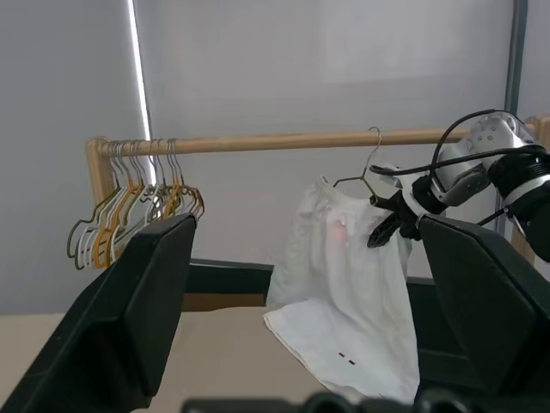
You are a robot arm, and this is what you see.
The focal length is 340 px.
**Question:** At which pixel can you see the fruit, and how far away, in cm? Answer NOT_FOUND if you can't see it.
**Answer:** NOT_FOUND

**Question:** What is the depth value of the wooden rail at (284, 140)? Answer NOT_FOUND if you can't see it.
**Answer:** About 62.6 cm

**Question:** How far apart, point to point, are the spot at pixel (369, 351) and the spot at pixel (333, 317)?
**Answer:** About 10.3 cm

